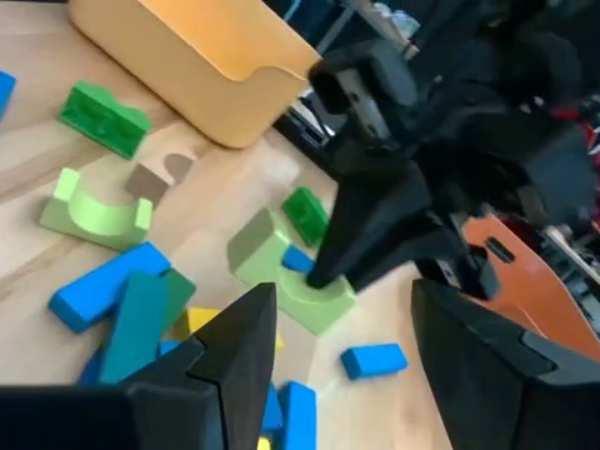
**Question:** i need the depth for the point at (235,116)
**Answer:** The camera is 0.428 m from the point at (235,116).

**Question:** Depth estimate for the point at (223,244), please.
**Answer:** Depth: 0.354 m.

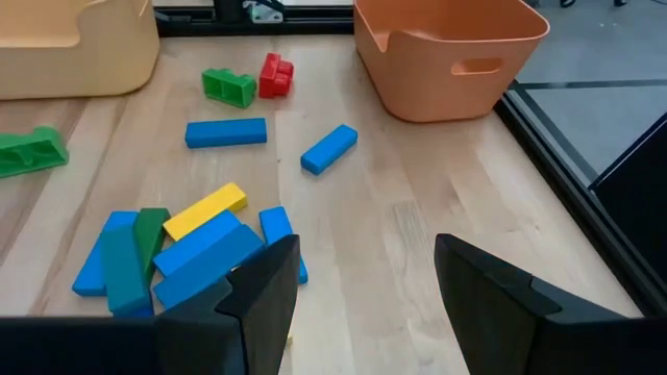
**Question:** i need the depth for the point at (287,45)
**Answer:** The camera is 0.548 m from the point at (287,45).

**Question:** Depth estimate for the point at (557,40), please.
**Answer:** Depth: 2.462 m.

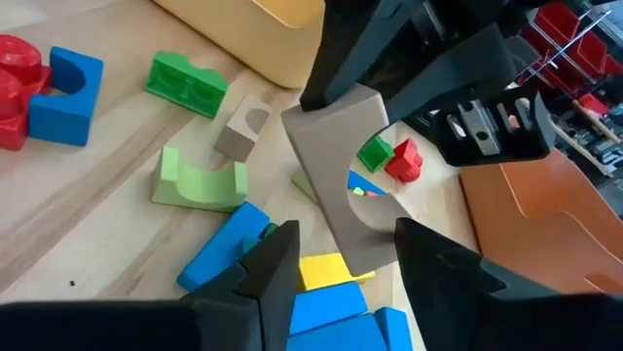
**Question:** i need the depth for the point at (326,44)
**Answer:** The camera is 0.120 m from the point at (326,44).

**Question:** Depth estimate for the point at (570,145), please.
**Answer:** Depth: 2.924 m.

